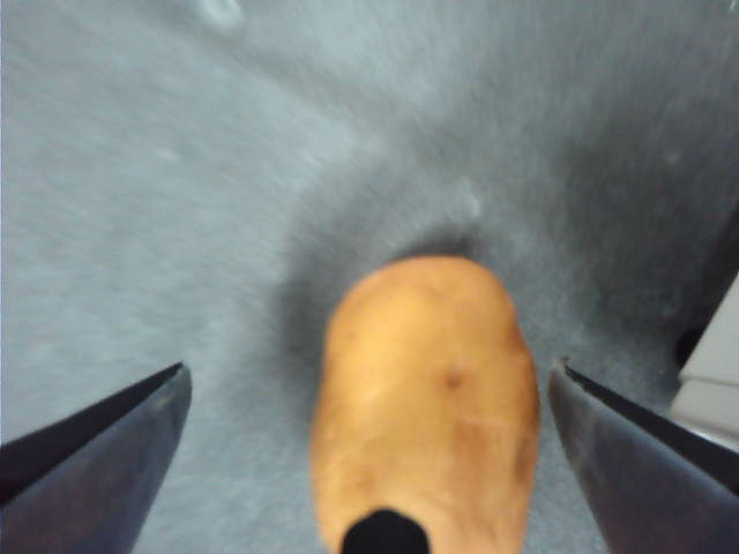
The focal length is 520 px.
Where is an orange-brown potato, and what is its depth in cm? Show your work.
Position in the image: (427, 421)
Endpoints: (424, 257), (424, 530)
Apparent size = 530 - 257 = 273 px
Physical size: about 6.6 cm
Distance = focal length * physical size / apparent size = 520 * 6.6 / 273 = 12.6 cm
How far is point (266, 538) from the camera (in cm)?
16.6
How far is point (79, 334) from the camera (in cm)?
16.8
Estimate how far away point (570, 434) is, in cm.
12.2
